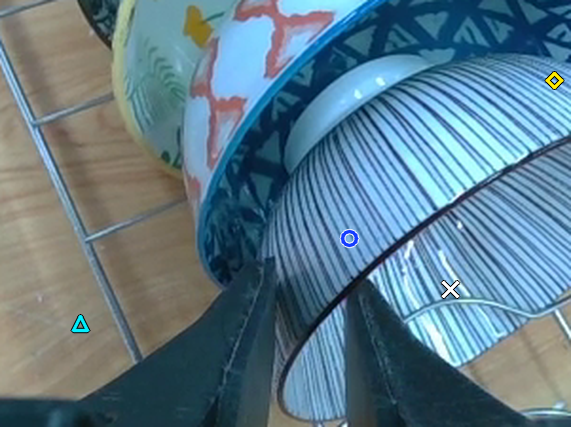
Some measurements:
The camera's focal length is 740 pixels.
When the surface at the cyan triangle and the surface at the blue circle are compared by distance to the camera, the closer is the surface at the blue circle.
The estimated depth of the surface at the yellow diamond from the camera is 5.7 inches.
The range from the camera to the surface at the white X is 8.2 inches.
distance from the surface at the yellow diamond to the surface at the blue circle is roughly 2.0 inches
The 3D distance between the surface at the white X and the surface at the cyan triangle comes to 4.7 inches.
